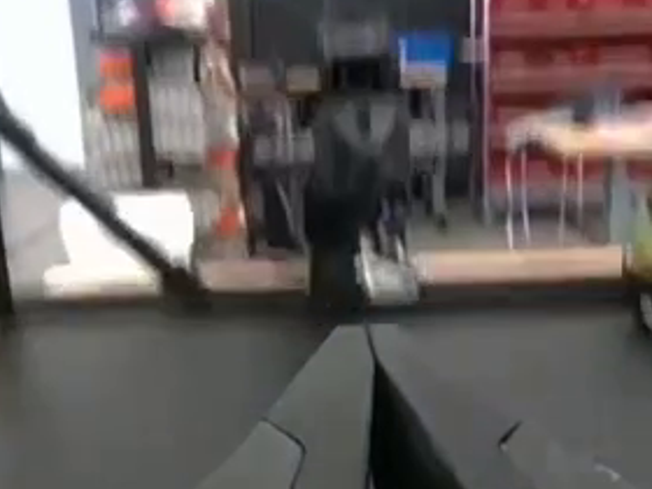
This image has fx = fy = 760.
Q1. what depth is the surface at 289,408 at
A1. 7.7 cm

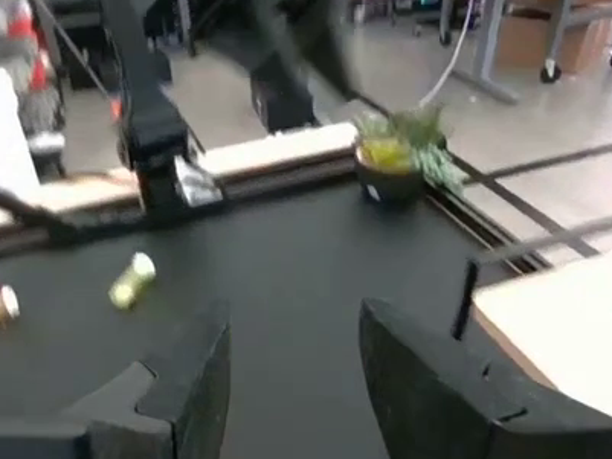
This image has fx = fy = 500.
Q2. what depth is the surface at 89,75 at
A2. 331.1 cm

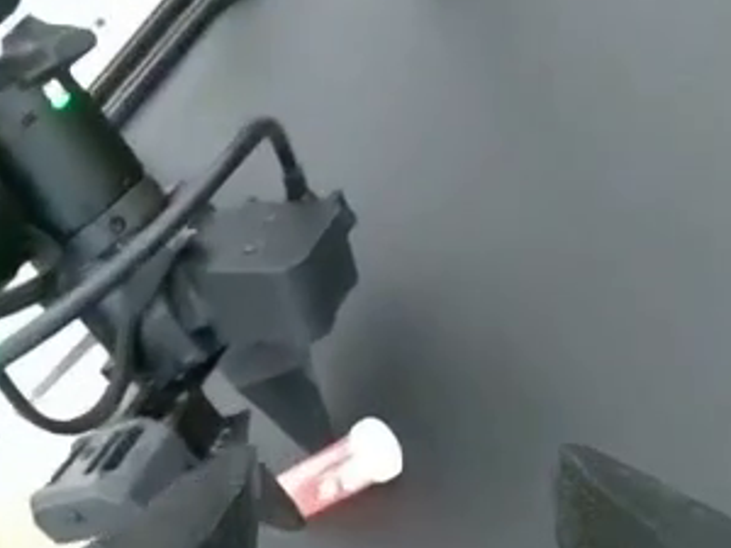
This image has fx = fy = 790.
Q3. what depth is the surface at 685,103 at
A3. 33.3 cm

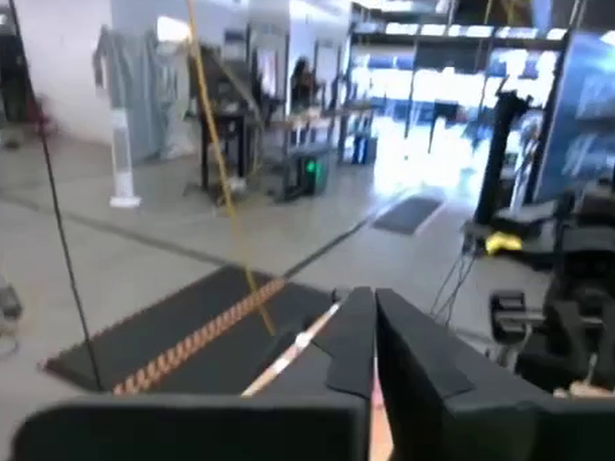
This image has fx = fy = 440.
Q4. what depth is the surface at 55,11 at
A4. 544.0 cm

